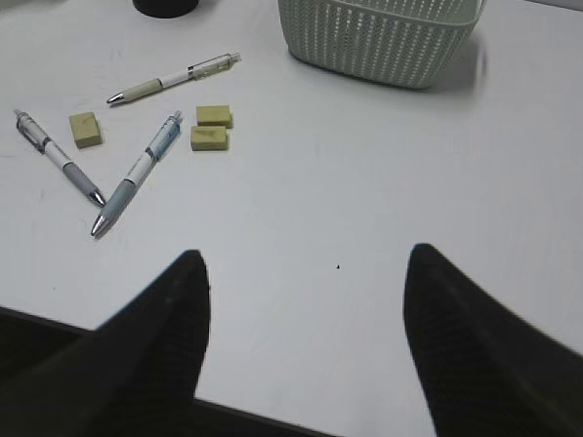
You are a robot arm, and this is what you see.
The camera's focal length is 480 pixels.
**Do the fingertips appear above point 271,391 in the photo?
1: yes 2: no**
1

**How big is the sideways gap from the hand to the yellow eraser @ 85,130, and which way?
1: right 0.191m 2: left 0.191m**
2

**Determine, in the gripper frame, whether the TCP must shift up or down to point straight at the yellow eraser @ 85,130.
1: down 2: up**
1

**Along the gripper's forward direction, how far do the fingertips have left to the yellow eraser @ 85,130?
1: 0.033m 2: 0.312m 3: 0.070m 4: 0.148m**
2

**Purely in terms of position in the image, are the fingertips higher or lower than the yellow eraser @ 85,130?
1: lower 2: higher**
1

